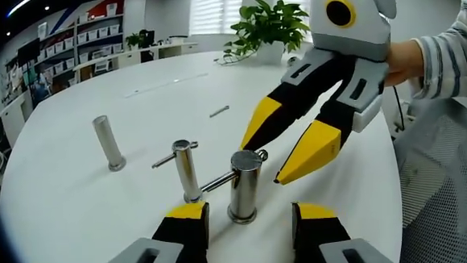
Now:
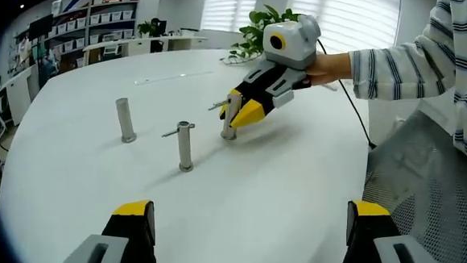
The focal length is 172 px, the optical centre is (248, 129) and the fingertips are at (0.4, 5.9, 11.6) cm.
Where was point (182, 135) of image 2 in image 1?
[180, 161]
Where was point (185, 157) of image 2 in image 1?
[190, 187]
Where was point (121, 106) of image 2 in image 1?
[100, 127]
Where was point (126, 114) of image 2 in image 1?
[107, 135]
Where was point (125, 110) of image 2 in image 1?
[104, 131]
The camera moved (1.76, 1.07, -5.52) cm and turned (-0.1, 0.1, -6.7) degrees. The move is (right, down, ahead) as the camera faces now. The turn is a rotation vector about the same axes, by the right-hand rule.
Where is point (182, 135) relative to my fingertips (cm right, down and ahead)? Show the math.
Same point in image 1: (180, 161)
Lens distortion: small
Without the rotation = (180, 161) rotated by (0.1, -0.1, 6.7) degrees = (176, 153)
Parallax in y = 153 - 135 = 18 px
Pixels from centre = 153 - 129 = 24 px
Depth = (focal length * move down - pixels from centre * move ahead) / parallax = (172 * 1.07 - 24 * (-5.52)) / 18 = (184.04 - (-132.48)) / 18 = 316.52 / 18 = 17.6 cm
Right of the camera ≈ -7.2 cm
Down from the camera ≈ 0.7 cm
From the fingertips = (right, down, depth) - fingertips = (-7.2, 0.7, 17.6) - (0.4, 5.9, 11.6) = (-7.6, -5.2, 6.0) cm
Between the fingers? no
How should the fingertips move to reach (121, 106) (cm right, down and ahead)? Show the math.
Same point in image 1: (100, 127)
Lens distortion: too large to triangulate
Depth ≈ 18.7 cm
Right of the camera ≈ -17.4 cm
Down from the camera ≈ -3.1 cm
From the fingertips = (right, down, depth) - fingertips = (-17.4, -3.1, 18.7) - (0.4, 5.9, 11.6) = (-17.8, -9.0, 7.1) cm
Between the fingers? no
